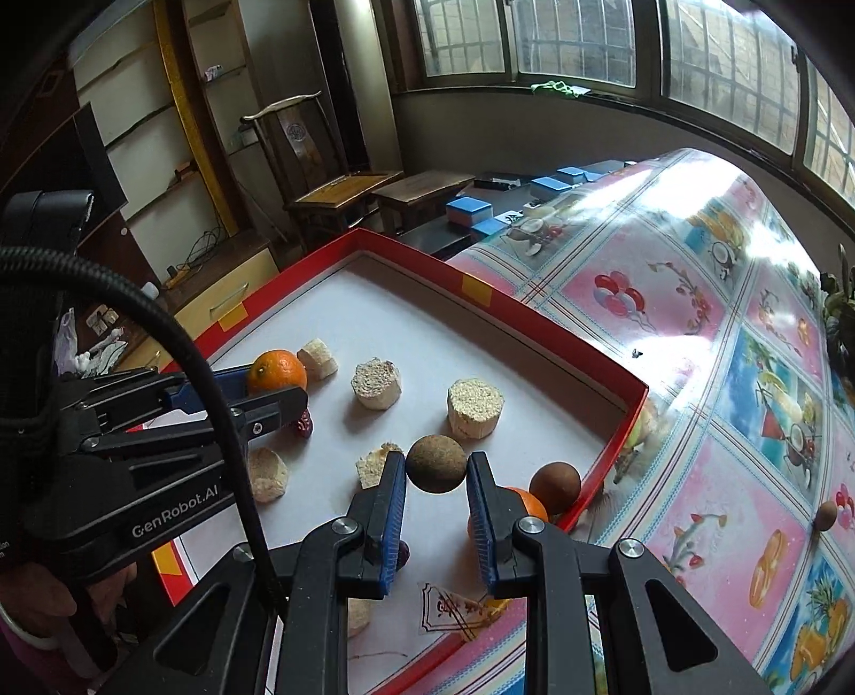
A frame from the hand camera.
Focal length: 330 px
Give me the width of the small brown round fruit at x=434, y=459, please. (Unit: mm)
Approximately 22 millimeters.
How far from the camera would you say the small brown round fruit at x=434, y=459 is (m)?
Approximately 0.114 meters.
